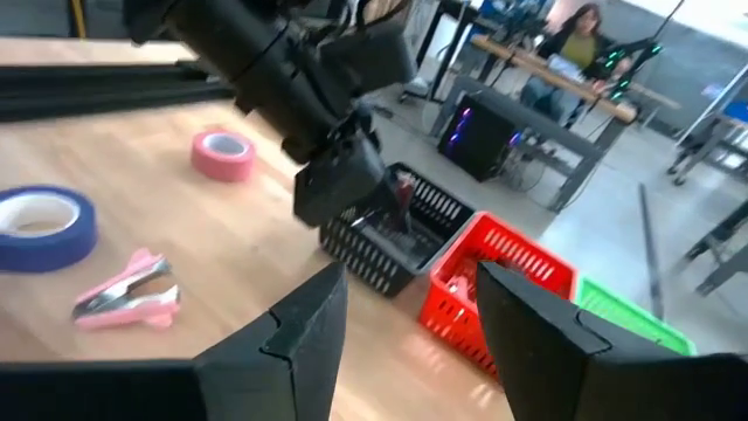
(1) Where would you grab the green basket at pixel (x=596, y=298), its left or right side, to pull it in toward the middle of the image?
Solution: left
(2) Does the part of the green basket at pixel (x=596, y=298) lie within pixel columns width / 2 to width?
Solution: yes
